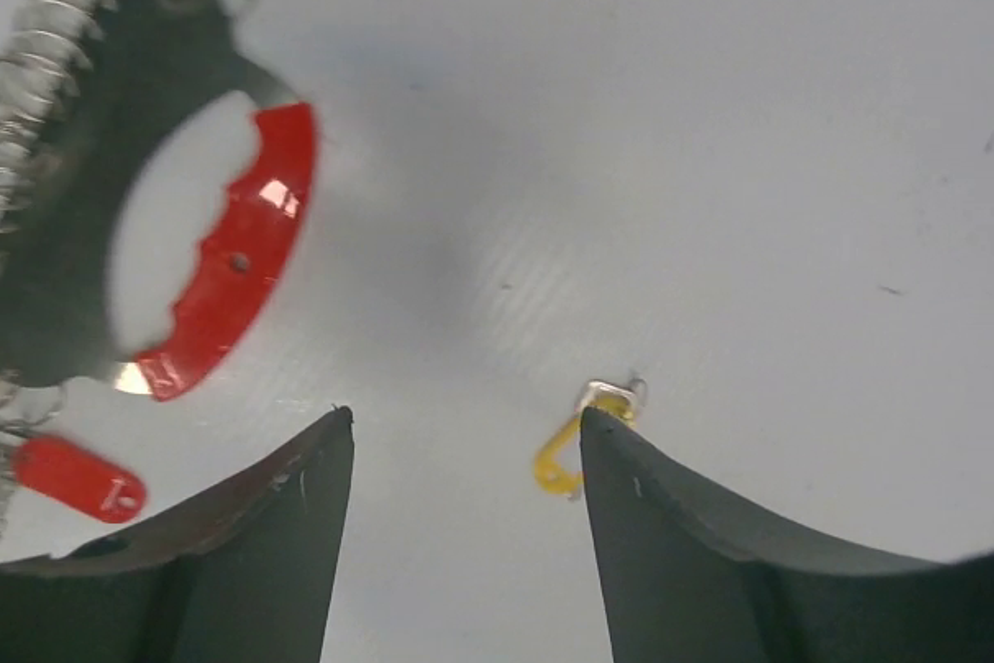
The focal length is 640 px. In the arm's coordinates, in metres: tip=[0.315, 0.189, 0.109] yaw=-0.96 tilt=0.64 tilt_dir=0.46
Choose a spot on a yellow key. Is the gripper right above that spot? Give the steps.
Yellow key: pixel (566, 447)
Spot straight below the gripper: (438, 330)
Gap right in the image ≈ 0.052 m
Gap up in the image ≈ -0.051 m
Image right, in the arm's axes = (cos(yaw), sin(yaw)) = (cos(-0.96), sin(-0.96)) = (0.574, -0.819)
Image up, in the arm's axes = (-sin(yaw), cos(yaw)) = (0.819, 0.574)
Move = gap right · image right + gap up · image up = 0.052 · (0.574, -0.819) + (-0.051) · (0.819, 0.574) = (-0.012, -0.072) m
Target = tip + move = (0.315, 0.189) + (-0.012, -0.072) = (0.303, 0.117) m
Length of the move = √((-0.012)² + (-0.072)²) = 0.073 m
Lined up (within 0.02 m)? 0.073 ≥ 0.02, so no
